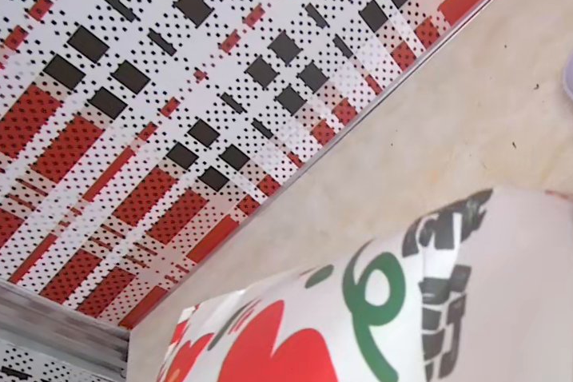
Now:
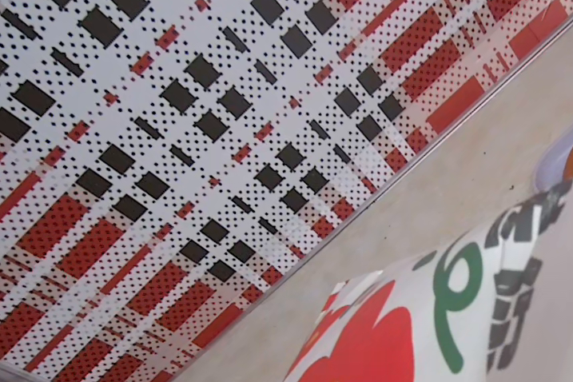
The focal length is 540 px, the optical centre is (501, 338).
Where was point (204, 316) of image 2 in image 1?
[198, 229]
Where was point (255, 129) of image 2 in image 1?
[243, 13]
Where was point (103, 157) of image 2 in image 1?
[72, 41]
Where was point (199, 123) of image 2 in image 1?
[179, 3]
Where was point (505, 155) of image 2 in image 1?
[529, 49]
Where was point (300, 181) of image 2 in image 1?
[296, 77]
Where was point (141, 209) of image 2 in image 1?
[121, 105]
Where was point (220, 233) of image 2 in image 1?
[210, 136]
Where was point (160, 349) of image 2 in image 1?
[152, 263]
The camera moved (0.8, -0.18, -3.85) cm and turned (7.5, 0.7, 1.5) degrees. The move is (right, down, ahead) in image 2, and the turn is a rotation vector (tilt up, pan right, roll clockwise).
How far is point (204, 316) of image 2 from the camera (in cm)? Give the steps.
In image 1: (198, 229)
Lens distortion: small, but non-square pixels can throw off triangulation
Depth by eye ≈ 61.2 cm
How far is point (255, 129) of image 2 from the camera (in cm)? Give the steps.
In image 1: (243, 13)
Lens distortion: small, but non-square pixels can throw off triangulation
Depth by eye ≈ 52.4 cm
